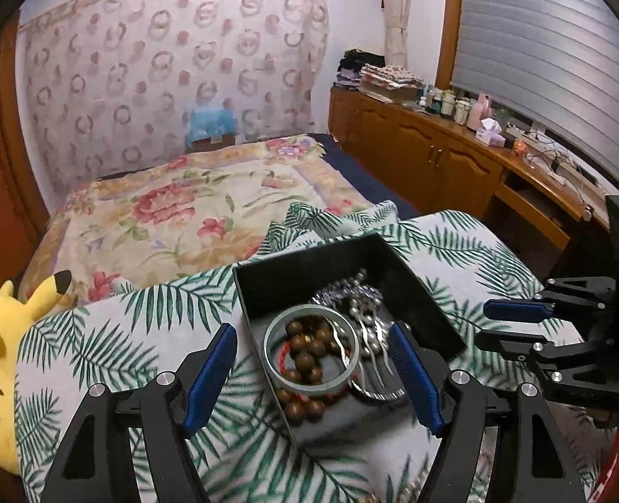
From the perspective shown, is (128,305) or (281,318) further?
(128,305)

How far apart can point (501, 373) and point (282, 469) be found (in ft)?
0.70

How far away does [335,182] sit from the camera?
3.310ft

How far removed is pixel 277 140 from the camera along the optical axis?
1296 mm

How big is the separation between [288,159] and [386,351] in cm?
109.6

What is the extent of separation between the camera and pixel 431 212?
4.468 ft

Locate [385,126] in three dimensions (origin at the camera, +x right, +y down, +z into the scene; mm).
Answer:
(482, -807, 1481)

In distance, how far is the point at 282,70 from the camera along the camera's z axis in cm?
156.9

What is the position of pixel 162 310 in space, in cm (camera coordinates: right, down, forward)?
(-14.0, 5.5, 21.3)

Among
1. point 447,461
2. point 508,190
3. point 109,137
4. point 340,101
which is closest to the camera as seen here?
point 447,461

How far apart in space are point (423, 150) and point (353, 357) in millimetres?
1418

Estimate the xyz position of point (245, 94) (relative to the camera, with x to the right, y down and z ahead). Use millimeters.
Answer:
(-469, -1146, 1607)

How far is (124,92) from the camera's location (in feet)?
3.80

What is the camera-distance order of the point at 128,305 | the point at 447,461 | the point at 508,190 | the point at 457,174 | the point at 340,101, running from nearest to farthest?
the point at 447,461 → the point at 128,305 → the point at 508,190 → the point at 457,174 → the point at 340,101

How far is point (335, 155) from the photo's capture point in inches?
47.46

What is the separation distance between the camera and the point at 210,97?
1520 millimetres

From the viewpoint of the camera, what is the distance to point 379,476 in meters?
0.12

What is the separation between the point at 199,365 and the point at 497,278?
0.34 metres

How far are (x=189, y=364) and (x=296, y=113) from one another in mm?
2080

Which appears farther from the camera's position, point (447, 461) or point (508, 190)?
point (508, 190)

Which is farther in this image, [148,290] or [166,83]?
[166,83]

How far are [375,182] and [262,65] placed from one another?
1.30 m

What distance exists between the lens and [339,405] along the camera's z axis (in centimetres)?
16.5
